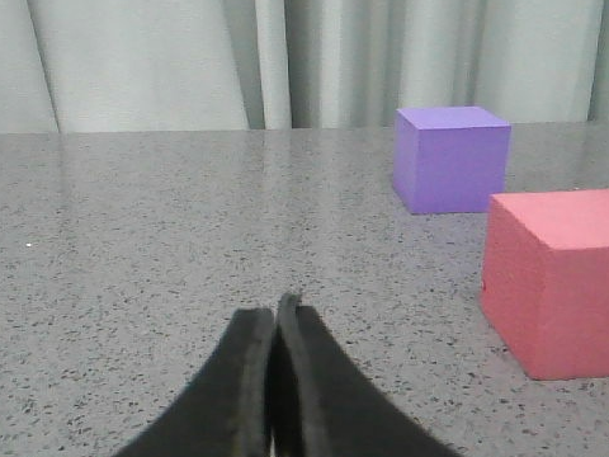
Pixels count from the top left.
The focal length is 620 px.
**If two balls were rolled at equal speed straight from the camera, one to the pink cube at (x=580, y=296) and one to the purple cube at (x=451, y=159), which object would be hit first, the purple cube at (x=451, y=159) or the pink cube at (x=580, y=296)?**
The pink cube.

**To centre the purple cube at (x=451, y=159) in the photo, should the camera be panned left or right?**
Right.

**Which of the pink cube at (x=580, y=296) or the purple cube at (x=451, y=159) would a wiper moving downward from the image's top border reach sooner?**
The purple cube.

**Suppose the gripper picks items starting from the bottom of the frame and working up. Which of the pink cube at (x=580, y=296) or the purple cube at (x=451, y=159) does it pick first?**
The pink cube.

**Would `dist(the pink cube at (x=580, y=296)) < dist(the purple cube at (x=451, y=159))` evaluate to true, with dist measured from the camera?**
Yes.

